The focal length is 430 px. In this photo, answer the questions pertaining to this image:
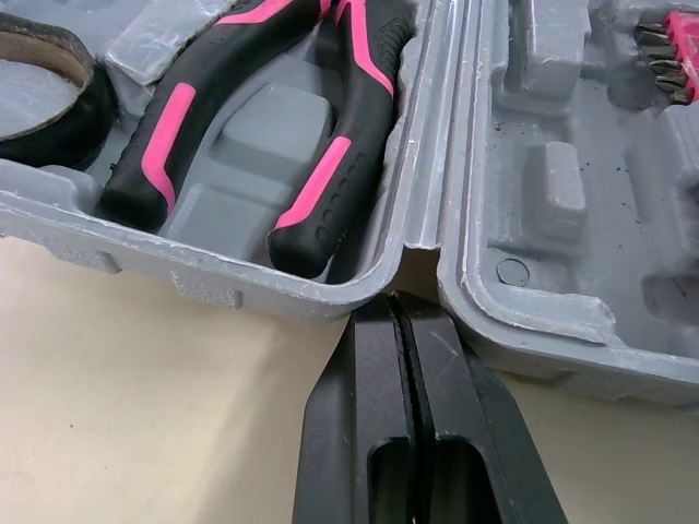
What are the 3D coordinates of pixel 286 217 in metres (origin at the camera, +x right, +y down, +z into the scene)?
(-0.013, -0.009, 0.084)

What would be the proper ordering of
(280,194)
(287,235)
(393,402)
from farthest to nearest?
(280,194) > (287,235) > (393,402)

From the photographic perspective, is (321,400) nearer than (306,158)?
Yes

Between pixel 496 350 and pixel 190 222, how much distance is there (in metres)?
0.07

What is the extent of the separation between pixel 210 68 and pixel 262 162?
0.081 ft

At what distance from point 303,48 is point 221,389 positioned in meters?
0.10

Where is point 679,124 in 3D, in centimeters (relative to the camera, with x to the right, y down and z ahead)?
(8.7, -3.7, 11.6)

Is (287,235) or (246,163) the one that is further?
(246,163)

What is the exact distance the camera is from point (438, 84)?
0.11 meters

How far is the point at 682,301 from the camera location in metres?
0.10

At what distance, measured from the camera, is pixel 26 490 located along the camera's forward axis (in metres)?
0.08

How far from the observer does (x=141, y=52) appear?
0.333ft

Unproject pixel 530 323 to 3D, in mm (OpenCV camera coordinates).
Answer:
(29, 10, 73)

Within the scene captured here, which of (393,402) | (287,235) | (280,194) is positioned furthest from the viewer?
(280,194)

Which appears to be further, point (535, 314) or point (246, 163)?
point (246, 163)

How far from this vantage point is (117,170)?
0.268 ft

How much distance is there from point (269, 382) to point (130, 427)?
0.099ft

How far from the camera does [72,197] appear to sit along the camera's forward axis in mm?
74

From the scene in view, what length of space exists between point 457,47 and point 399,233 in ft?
0.23

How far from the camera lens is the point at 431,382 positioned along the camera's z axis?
6.3cm

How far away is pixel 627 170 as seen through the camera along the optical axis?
4.91 inches

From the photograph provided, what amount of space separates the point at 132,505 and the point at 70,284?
55 millimetres

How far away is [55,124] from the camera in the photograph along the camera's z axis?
0.300ft
